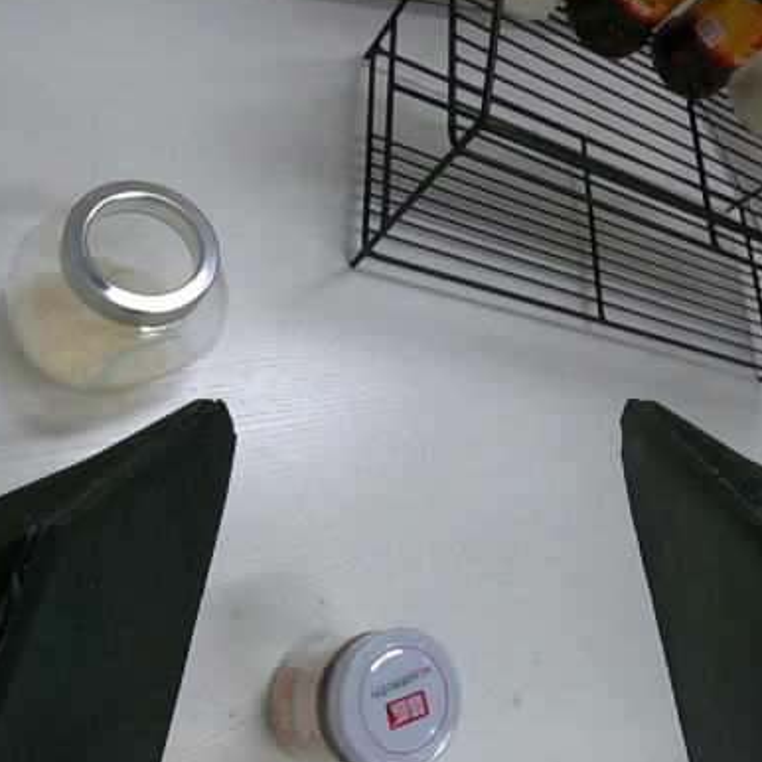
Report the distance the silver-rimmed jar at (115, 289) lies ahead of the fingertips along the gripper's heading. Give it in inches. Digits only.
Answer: 5.7
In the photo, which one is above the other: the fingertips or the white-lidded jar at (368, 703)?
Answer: the fingertips
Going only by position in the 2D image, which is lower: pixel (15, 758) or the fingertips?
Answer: pixel (15, 758)
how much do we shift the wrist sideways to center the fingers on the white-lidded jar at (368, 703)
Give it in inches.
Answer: 1.3 to the left
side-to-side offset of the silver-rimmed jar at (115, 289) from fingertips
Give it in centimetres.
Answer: 14.3 to the left
